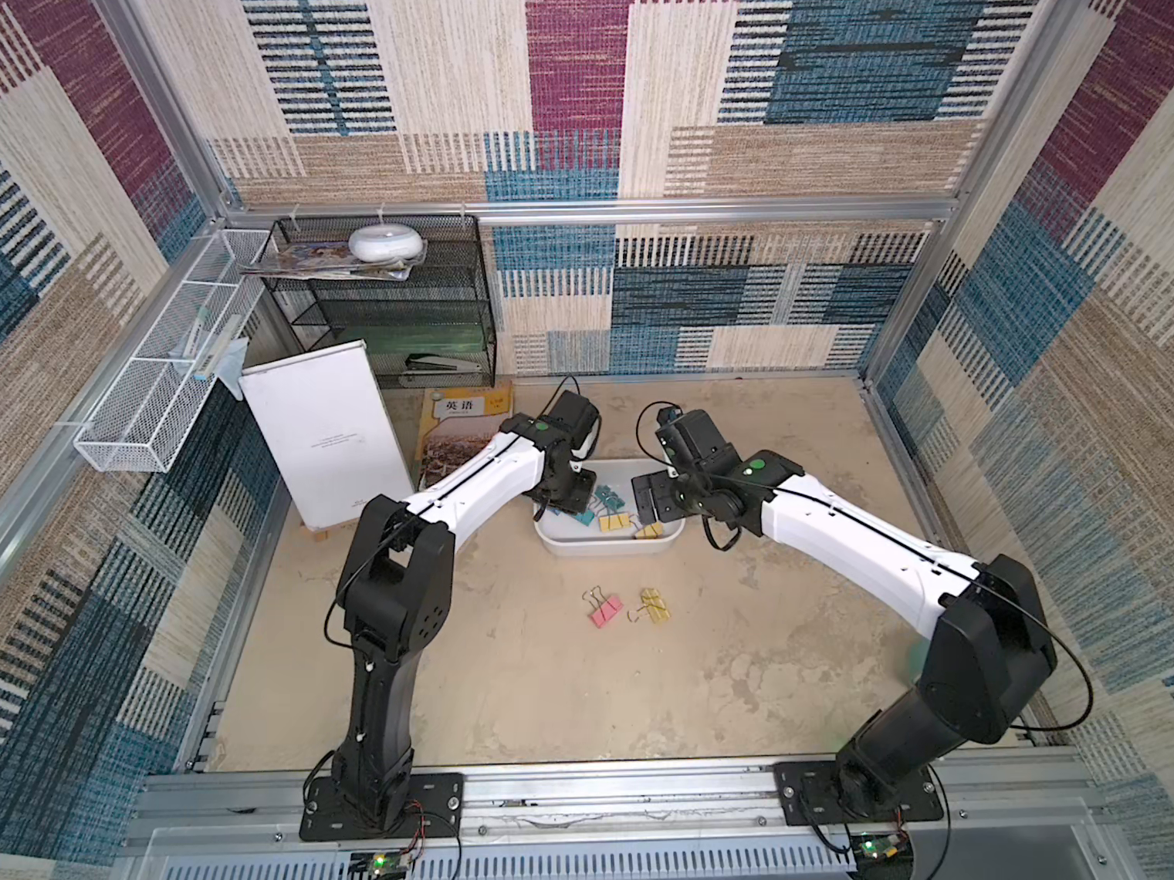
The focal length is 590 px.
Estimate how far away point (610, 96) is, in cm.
83.5
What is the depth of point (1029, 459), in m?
0.853
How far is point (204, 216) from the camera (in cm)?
92.5
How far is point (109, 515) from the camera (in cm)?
72.3
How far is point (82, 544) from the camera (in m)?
0.682
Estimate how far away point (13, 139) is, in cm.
60.4
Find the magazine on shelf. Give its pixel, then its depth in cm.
(335, 261), 91.7 cm
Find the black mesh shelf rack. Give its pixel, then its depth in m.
(430, 328), 1.115 m
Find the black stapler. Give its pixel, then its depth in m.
(421, 360), 1.124 m
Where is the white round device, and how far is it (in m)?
(387, 244), 0.881 m
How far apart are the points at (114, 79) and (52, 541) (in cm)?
57.8
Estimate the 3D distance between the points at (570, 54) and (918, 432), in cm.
90.3
